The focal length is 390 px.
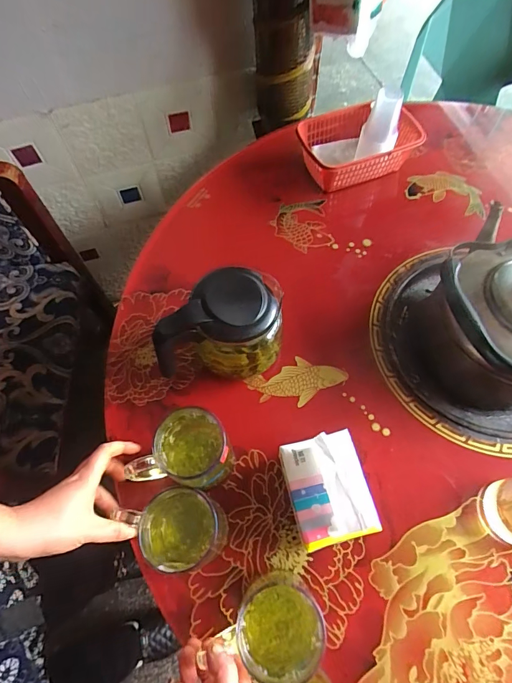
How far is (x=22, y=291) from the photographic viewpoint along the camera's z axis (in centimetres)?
92.2

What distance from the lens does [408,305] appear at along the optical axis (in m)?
0.693

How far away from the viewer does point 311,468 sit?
457mm

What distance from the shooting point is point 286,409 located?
0.568 meters

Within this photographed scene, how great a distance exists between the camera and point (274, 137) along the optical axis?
0.844 m

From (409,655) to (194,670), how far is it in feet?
0.798

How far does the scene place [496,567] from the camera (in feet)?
1.553

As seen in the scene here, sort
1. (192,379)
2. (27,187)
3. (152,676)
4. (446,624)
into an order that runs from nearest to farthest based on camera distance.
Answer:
1. (446,624)
2. (192,379)
3. (27,187)
4. (152,676)

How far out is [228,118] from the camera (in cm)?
103.9

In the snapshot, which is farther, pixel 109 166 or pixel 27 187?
pixel 109 166

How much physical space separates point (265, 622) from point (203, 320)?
33.0 cm

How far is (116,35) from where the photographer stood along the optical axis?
2.609 ft

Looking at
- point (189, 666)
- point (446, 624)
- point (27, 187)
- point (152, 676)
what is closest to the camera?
point (189, 666)

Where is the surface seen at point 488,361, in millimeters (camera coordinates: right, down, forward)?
(294, 25, 490)

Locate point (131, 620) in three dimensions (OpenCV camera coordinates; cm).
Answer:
(-29.8, 67.0, 93.0)

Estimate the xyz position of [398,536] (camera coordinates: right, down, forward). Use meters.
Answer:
(0.179, 0.246, 0.488)

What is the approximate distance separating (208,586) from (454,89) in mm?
1853

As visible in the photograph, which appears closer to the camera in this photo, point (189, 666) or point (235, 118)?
point (189, 666)

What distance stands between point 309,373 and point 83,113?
2.342ft

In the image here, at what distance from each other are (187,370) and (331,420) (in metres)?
0.227

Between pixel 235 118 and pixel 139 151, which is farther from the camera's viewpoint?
pixel 235 118

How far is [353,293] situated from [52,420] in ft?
2.132

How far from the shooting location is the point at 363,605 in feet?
1.506
